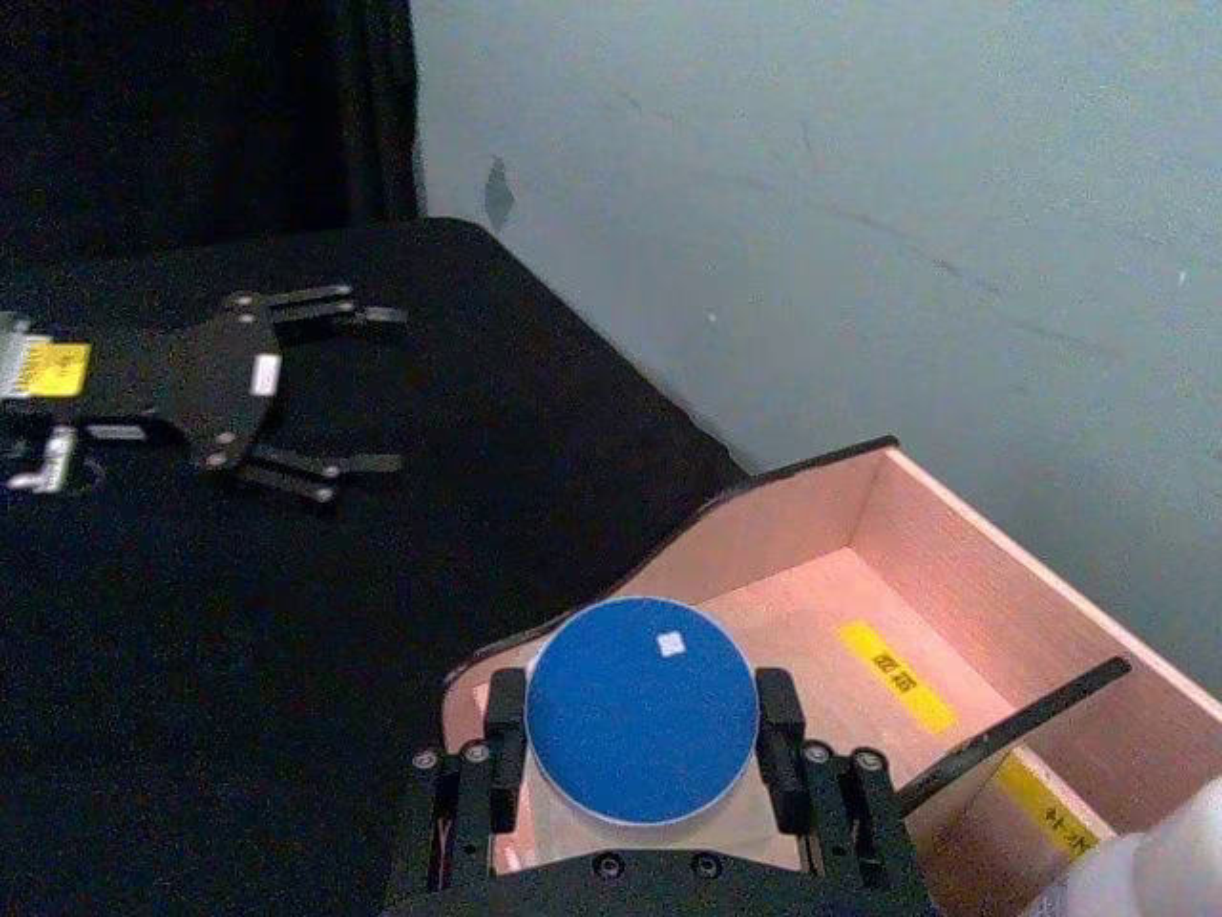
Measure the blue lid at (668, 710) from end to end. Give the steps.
Actual size ≈ 4.7 cm
Edge pixels: (526, 710), (758, 710)
Size in pixels = 758 − 526 = 232 px
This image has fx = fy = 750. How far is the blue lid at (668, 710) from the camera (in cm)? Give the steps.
Distance = focal length × actual size ÷ size in pixels = 750 × 4.7 ÷ 232 = 15.2 cm
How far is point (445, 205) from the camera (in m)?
0.87
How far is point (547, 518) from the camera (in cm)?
45.2
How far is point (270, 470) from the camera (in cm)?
29.4
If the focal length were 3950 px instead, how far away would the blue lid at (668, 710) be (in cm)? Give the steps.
Distance = focal length × actual size ÷ size in pixels = 3950 × 4.7 ÷ 232 = 80.0 cm
